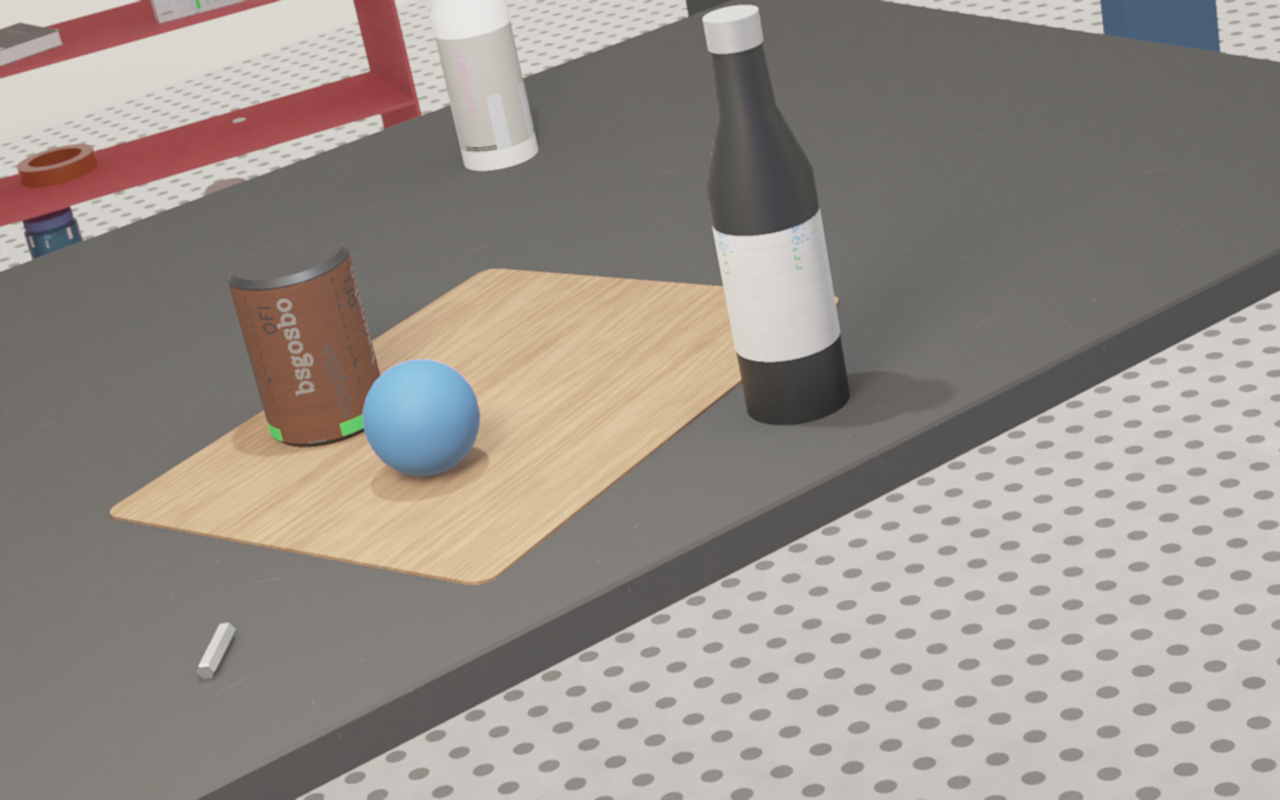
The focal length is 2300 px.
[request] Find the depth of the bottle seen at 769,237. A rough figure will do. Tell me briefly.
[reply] Somewhere near 1.2 m.
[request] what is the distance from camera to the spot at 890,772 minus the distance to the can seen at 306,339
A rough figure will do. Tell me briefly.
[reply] About 1.2 m further away.
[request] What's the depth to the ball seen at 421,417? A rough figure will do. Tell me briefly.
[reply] Depth: 1.3 m.
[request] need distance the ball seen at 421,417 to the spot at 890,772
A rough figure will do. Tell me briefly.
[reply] I'd say 1.4 m.
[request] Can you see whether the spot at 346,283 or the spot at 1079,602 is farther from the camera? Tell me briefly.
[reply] I think the spot at 1079,602.
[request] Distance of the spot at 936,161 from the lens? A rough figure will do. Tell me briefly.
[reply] Around 1.7 m.
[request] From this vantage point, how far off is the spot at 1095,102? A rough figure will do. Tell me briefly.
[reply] The camera is 1.7 m from the spot at 1095,102.
